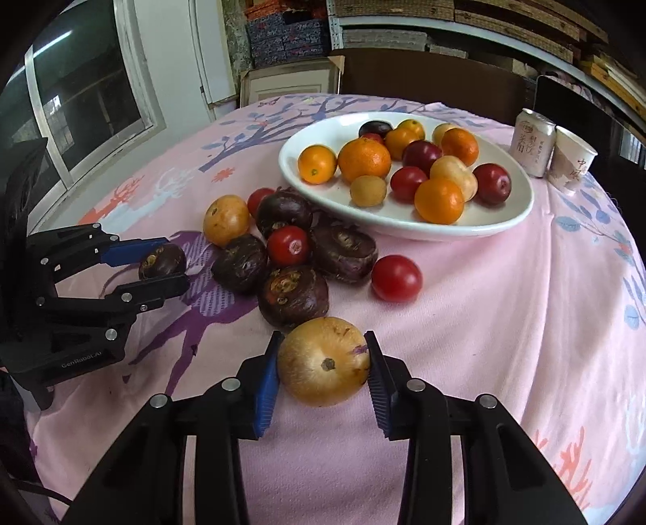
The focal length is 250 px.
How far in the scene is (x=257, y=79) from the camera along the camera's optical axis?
104.8 cm

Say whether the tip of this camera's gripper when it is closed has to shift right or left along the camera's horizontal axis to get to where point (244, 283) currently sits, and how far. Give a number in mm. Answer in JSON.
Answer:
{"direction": "left", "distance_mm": 51}

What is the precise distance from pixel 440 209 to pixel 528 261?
0.092m

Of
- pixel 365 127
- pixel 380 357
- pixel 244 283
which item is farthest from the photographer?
pixel 365 127

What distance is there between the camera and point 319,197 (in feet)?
0.528

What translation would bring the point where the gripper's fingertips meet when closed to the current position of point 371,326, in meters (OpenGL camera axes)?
(0.026, 0.007, -0.012)

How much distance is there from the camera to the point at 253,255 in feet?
0.497

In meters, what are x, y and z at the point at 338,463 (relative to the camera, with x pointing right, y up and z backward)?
(0.007, -0.090, -0.094)

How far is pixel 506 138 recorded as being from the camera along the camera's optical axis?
0.312 m

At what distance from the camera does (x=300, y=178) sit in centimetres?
21.0

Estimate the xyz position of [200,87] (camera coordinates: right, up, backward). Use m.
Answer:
(-0.700, 1.052, -0.965)

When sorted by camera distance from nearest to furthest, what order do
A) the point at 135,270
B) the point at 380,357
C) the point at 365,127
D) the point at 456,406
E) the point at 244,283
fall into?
the point at 456,406 → the point at 380,357 → the point at 244,283 → the point at 135,270 → the point at 365,127

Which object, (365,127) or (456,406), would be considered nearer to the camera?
(456,406)

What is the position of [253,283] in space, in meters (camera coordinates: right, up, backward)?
(-0.045, -0.005, -0.152)

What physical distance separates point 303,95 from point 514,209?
0.579 metres

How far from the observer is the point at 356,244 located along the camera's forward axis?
6.00 inches

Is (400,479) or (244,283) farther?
(244,283)

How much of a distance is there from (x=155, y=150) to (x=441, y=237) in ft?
4.648

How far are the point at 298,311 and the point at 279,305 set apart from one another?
12 mm

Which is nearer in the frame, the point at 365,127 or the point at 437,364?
the point at 437,364

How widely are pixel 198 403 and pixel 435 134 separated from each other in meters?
0.334

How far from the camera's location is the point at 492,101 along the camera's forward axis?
0.650 meters

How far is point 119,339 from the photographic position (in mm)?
94

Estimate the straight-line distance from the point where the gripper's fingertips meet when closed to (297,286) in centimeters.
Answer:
3.5

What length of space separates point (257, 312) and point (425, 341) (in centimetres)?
10.4

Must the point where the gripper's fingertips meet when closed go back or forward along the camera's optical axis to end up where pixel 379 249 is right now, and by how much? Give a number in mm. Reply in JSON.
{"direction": "forward", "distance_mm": 47}

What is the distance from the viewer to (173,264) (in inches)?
5.91
